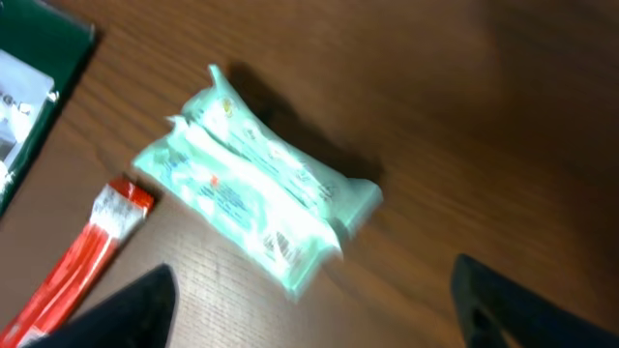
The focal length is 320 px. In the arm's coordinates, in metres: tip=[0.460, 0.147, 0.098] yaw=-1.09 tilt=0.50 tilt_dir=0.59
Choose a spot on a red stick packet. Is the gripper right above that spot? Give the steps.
Red stick packet: pixel (123, 202)
Going straight down, the gripper lands at: (315, 243)
Gap right in the image ≈ -0.125 m
Gap up in the image ≈ 0.022 m
Image right, in the arm's axes = (cos(yaw), sin(yaw)) = (cos(-1.09), sin(-1.09)) = (0.462, -0.887)
Image up, in the arm's axes = (-sin(yaw), cos(yaw)) = (0.887, 0.462)
Move = gap right × image right + gap up × image up = -0.125 × (0.462, -0.887) + 0.022 × (0.887, 0.462) = (-0.038, 0.121) m
New position = tip + move = (0.460, 0.147) + (-0.038, 0.121) = (0.422, 0.268) m
Length of the move = √((-0.038)² + 0.121²) = 0.127 m
Lined up (within 0.02 m)? 0.127 ≥ 0.02, so no
